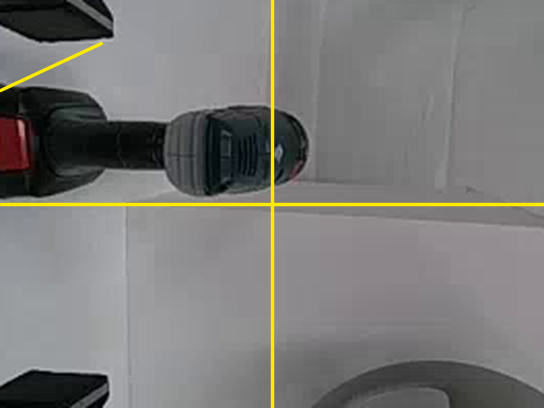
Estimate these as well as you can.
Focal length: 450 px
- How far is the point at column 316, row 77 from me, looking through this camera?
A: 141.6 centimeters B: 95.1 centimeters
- B
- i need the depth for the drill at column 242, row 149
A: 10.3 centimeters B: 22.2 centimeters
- B
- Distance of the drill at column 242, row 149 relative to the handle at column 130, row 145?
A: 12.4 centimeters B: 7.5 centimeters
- B
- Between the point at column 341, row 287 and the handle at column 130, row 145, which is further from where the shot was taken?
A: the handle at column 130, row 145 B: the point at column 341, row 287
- B
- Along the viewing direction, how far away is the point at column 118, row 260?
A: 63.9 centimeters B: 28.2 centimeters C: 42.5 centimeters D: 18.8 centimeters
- C
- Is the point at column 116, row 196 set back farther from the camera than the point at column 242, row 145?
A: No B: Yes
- B
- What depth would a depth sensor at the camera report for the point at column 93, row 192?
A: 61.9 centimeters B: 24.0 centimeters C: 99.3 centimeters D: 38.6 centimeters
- D
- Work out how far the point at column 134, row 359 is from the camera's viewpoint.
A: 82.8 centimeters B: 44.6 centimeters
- B
